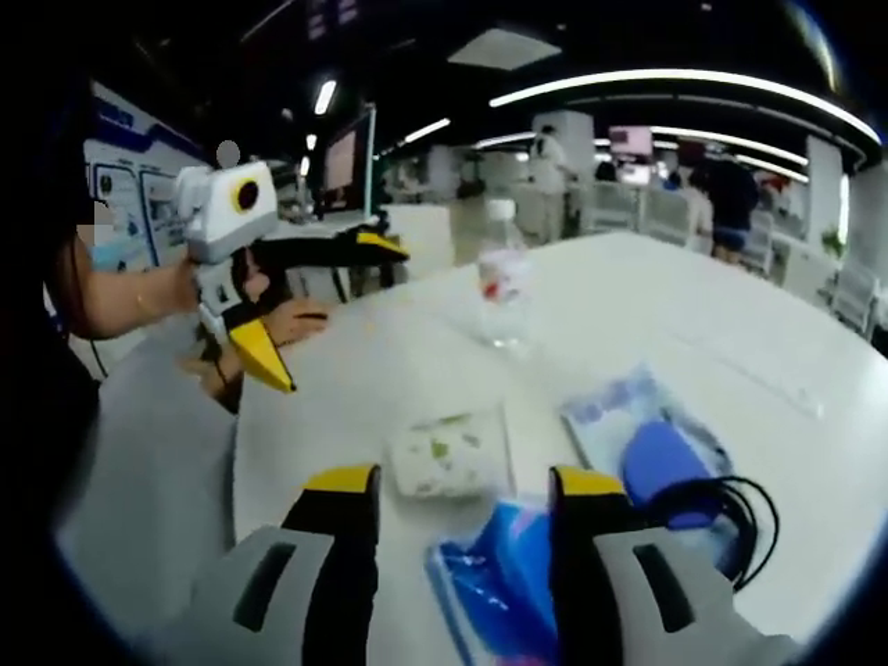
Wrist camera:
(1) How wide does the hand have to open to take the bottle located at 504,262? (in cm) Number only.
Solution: 5.7
